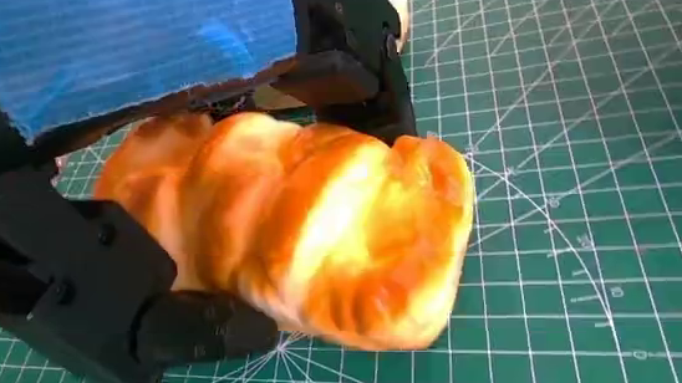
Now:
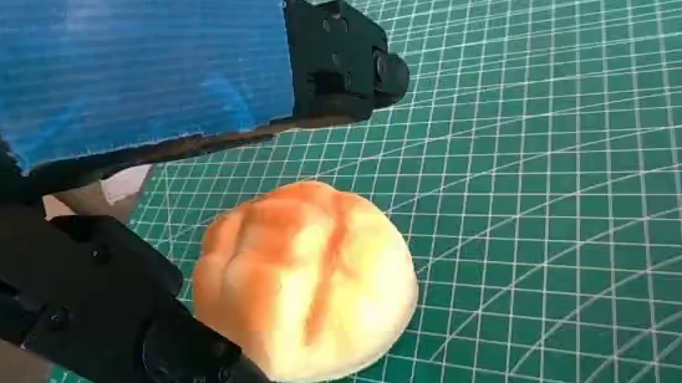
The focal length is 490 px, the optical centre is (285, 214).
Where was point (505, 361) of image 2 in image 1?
[486, 49]
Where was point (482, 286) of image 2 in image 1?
[457, 16]
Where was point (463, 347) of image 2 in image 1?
[450, 51]
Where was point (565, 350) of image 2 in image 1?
[531, 31]
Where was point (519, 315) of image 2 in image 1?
[491, 22]
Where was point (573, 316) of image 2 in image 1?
[532, 13]
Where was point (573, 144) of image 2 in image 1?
out of view
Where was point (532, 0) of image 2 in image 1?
out of view
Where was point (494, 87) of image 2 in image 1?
out of view
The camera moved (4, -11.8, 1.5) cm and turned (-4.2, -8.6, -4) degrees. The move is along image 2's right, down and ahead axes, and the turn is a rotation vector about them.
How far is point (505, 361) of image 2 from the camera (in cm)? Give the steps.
In image 1: (486, 49)
Lens distortion: small
Corrected for the turn = (486, 49) rotated by (4.2, 8.6, 4) degrees = (600, 11)
Shift in y = 11 − 361 = -350 px
Pixels from centre = 11 − 214 = -203 px
Depth = (focal length × move down − pixels from centre × move ahead) / shift = (490 × (-11.8) − (-203) × 1.5) / (-350) = (-5782 − (-304.5)) / (-350) = -5477.5 / (-350) = 15.7 cm
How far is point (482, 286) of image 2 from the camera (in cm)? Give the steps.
In image 1: (457, 16)
Lens distortion: small
Corrected for the turn = (457, 16) rotated by (4.2, 8.6, 4) degrees = (569, -27)
Shift in y = -27 − 286 = -313 px
Pixels from centre = -27 − 214 = -241 px
Depth = (focal length × move down − pixels from centre × move ahead) / shift = (490 × (-11.8) − (-241) × 1.5) / (-313) = (-5782 − (-361.5)) / (-313) = -5420.5 / (-313) = 17.3 cm
